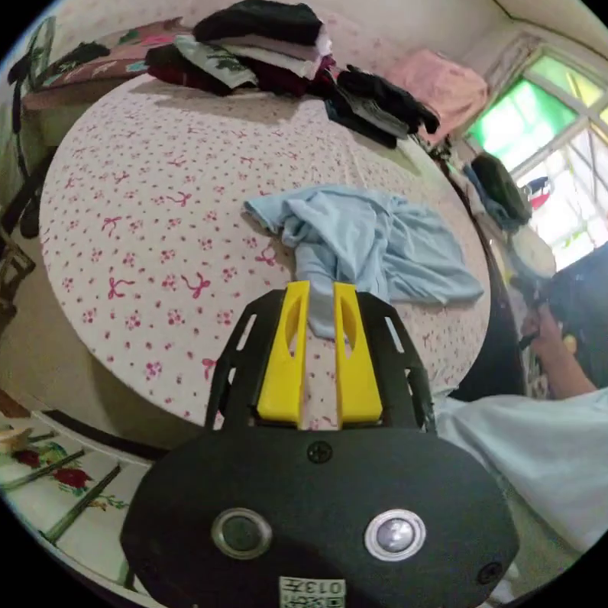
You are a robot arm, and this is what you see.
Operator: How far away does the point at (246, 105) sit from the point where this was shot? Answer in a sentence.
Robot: The camera is 15.5 inches from the point at (246, 105).
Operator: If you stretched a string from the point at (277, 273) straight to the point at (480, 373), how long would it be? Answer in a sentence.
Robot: I get 20.1 inches.
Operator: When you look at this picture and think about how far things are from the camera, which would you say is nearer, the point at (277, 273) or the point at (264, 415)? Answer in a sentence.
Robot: The point at (264, 415) is the nearer one.
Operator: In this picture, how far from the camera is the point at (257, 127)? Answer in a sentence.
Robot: The depth is 14.5 inches.
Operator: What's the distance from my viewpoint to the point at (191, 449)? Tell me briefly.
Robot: Roughly 1.9 inches from the viewpoint.
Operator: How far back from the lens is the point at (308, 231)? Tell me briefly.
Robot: Close to 10.5 inches.
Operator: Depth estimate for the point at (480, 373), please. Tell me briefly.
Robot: Looks like 15.3 inches.
